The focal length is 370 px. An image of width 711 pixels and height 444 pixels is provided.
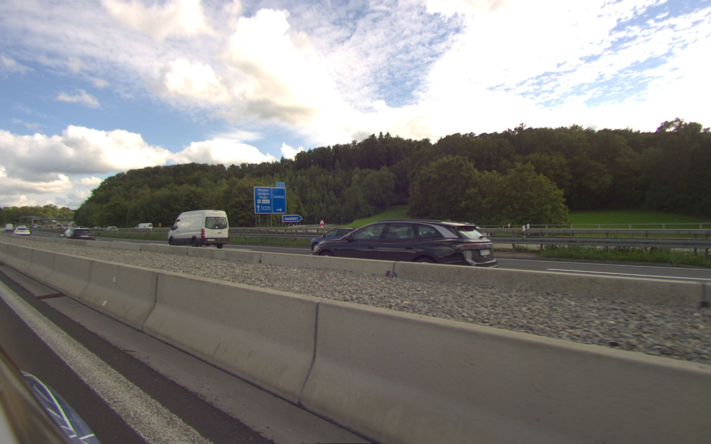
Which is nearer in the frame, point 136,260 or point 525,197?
point 136,260

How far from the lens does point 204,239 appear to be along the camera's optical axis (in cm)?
2352

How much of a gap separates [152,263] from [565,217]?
38858 millimetres

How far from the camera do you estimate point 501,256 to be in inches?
268

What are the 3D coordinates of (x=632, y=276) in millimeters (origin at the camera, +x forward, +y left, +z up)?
(3788, -2896, -552)

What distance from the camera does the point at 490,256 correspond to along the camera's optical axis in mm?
6921

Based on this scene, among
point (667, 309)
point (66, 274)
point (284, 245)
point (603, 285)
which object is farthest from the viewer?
point (284, 245)

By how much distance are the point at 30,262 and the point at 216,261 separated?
8.75 metres

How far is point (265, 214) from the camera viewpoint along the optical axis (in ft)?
193

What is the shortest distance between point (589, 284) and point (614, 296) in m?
0.24

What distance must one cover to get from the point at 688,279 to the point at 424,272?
2.84 metres

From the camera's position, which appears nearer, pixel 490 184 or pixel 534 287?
pixel 534 287

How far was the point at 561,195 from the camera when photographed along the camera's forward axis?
36.3 meters

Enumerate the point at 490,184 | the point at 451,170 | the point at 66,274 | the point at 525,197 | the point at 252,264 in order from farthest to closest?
1. the point at 451,170
2. the point at 490,184
3. the point at 525,197
4. the point at 66,274
5. the point at 252,264

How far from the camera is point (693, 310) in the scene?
3.26m

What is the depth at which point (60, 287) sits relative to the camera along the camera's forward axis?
8.71 m

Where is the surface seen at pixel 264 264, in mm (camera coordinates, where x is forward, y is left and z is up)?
(7465, 1730, -864)

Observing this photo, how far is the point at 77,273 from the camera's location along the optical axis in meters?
8.31

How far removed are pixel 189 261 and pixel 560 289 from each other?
7.57m

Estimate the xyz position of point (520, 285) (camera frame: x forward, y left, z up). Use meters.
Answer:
(4.47, -2.07, -0.76)

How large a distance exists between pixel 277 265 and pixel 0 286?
808cm

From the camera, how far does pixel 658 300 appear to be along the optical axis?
11.8 ft

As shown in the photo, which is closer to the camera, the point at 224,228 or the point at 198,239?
the point at 224,228
